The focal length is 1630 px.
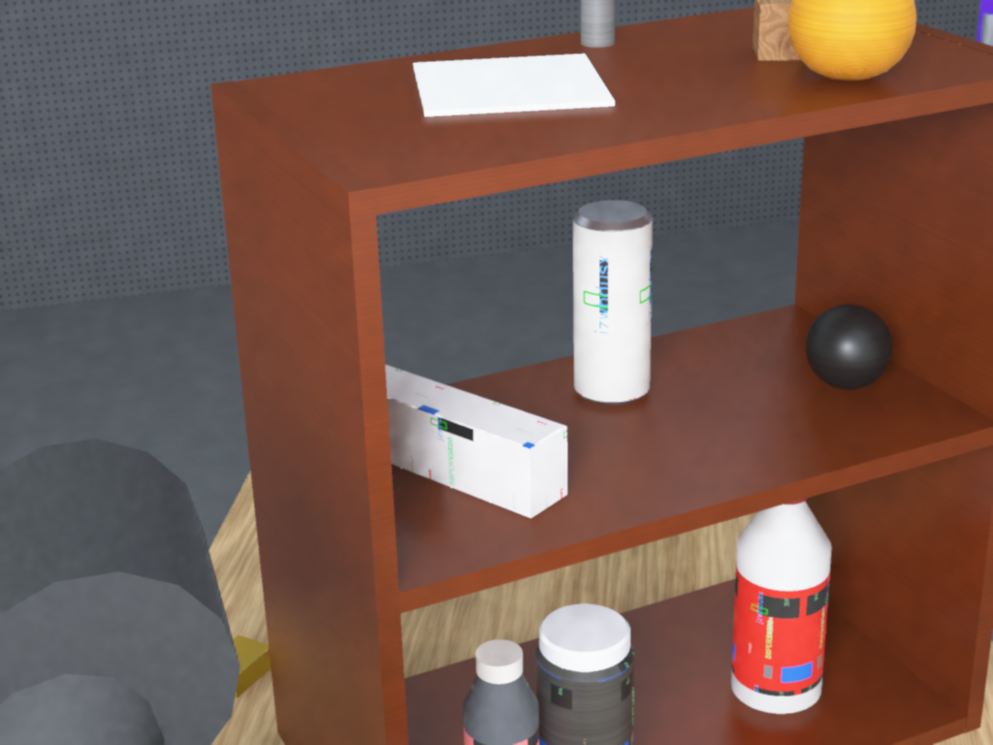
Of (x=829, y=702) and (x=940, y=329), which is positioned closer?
(x=940, y=329)

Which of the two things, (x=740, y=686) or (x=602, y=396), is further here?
(x=740, y=686)

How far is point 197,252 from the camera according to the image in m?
3.975

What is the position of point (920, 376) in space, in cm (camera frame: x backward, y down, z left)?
(-115.5, 0.3, -30.1)

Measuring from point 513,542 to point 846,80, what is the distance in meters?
0.338

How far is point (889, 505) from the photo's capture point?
122.1 centimetres

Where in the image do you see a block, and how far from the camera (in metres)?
(772, 31), 1.014 metres

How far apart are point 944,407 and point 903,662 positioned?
24.0 centimetres

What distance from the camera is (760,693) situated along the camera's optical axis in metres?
1.196

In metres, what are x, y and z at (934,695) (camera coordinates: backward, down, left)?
(-1.214, 0.240, -0.326)

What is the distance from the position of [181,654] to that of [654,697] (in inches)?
25.20

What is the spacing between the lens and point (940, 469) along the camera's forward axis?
3.796 ft

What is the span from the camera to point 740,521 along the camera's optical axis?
1.477m

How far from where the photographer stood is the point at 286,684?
115.8cm

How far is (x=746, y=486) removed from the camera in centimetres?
102.0

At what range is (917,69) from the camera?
99.6 cm

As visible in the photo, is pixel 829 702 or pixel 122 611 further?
pixel 829 702

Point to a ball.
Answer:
(848, 346)

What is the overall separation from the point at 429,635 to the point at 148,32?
8.880ft
